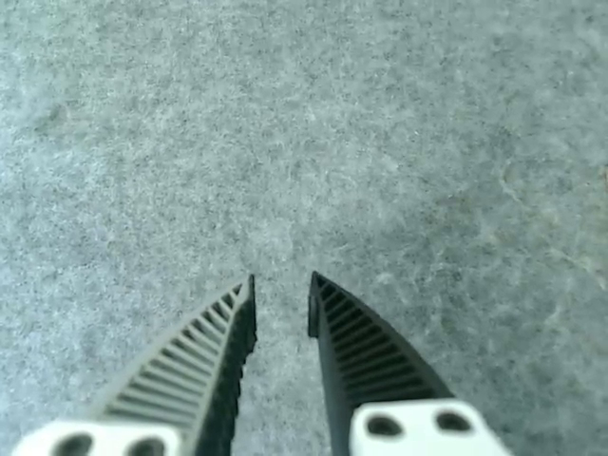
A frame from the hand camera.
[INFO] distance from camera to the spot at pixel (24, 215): 21 centimeters
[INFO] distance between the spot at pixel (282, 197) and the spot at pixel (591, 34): 17 centimeters
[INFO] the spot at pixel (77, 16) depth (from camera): 23 centimeters
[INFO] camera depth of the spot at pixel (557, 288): 19 centimeters
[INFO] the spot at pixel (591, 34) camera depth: 21 centimeters
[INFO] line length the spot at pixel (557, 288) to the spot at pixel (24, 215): 25 centimeters
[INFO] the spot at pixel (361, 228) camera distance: 20 centimeters
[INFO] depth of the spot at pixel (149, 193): 21 centimeters
